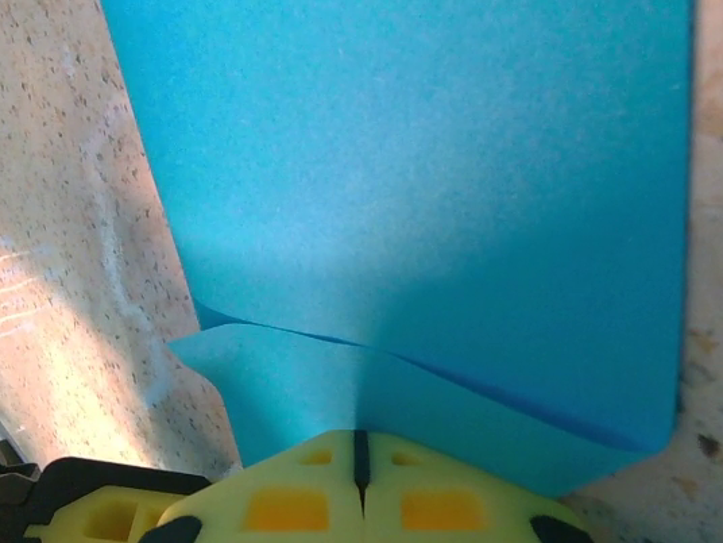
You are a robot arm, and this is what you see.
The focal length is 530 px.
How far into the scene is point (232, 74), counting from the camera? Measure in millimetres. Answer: 88 millimetres
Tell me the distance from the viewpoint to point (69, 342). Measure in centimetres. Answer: 21.4 centimetres
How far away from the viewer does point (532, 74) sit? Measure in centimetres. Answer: 5.6 centimetres
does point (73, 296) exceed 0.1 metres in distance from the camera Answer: Yes
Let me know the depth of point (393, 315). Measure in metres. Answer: 0.081 metres
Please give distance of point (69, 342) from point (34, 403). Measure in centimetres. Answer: 13.3 centimetres
